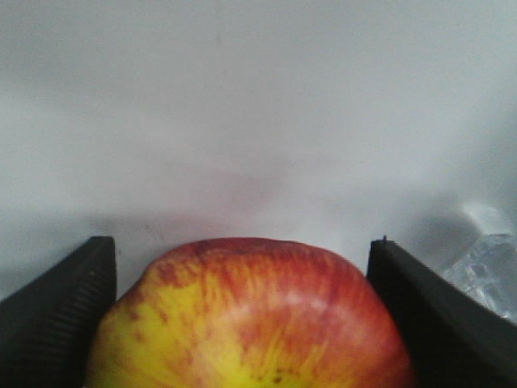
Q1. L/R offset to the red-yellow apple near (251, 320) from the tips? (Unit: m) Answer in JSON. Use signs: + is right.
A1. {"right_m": 0.001}

